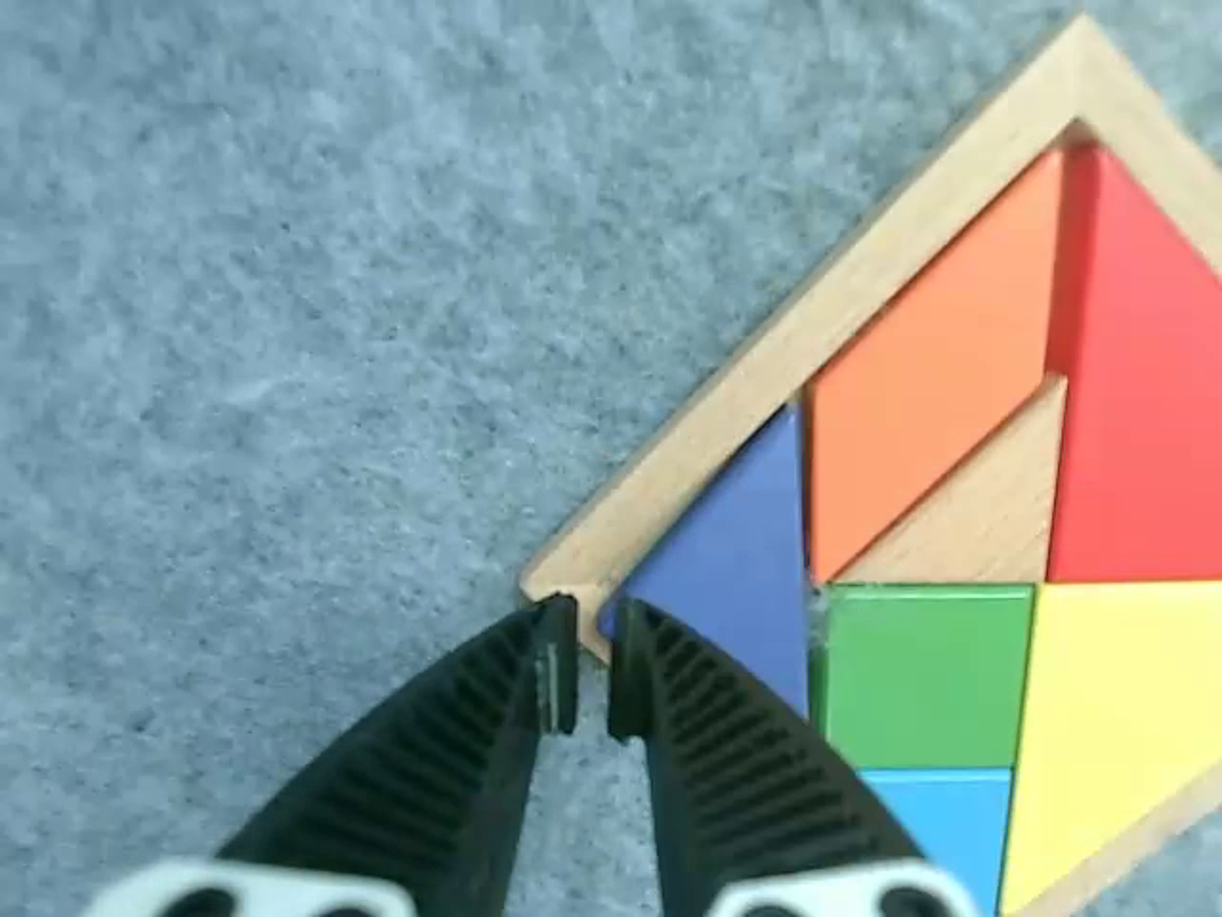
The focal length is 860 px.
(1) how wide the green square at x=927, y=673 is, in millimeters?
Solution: Just about 35 millimeters.
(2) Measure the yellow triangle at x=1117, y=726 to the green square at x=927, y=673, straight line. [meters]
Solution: I get 0.036 meters.
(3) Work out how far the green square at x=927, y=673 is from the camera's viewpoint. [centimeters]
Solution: 14.6 centimeters or so.
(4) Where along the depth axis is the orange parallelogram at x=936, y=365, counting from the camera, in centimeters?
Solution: It's 13.4 centimeters away.
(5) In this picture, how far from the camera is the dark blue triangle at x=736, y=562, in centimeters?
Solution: Approximately 13.6 centimeters.
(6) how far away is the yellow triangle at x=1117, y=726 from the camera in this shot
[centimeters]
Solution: It's about 14.9 centimeters away.
